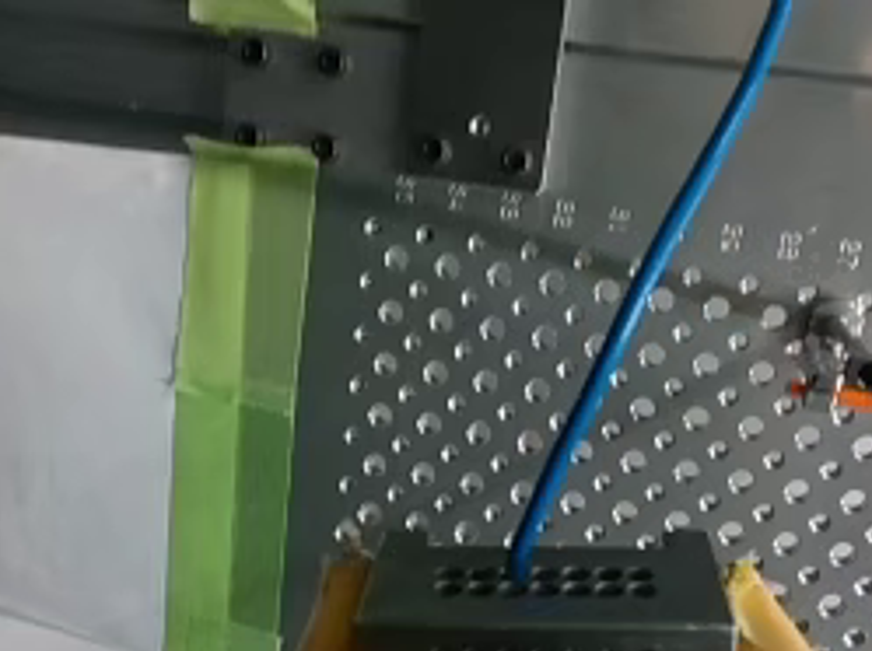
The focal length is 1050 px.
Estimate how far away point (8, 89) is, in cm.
41.9
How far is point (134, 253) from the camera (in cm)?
41.5
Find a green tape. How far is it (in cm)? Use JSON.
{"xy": [250, 183], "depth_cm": 39.8}
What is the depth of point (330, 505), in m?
0.42
